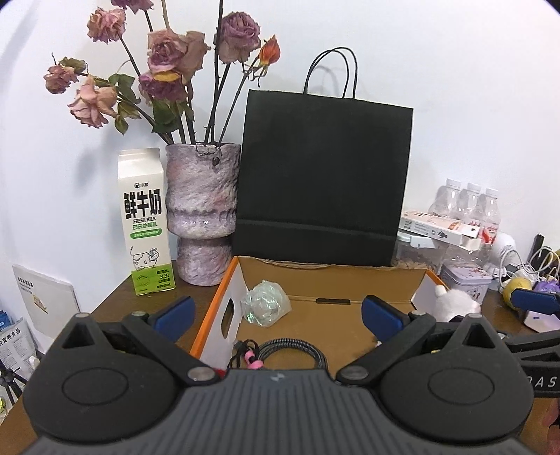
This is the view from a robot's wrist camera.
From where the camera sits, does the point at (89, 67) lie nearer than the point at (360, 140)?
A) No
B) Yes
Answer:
A) No
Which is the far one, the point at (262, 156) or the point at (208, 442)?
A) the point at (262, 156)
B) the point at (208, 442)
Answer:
A) the point at (262, 156)
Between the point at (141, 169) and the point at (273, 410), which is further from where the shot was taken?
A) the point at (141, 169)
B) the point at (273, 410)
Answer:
A) the point at (141, 169)
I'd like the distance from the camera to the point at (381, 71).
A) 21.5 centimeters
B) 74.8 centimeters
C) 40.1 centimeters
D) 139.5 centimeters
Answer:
C) 40.1 centimeters
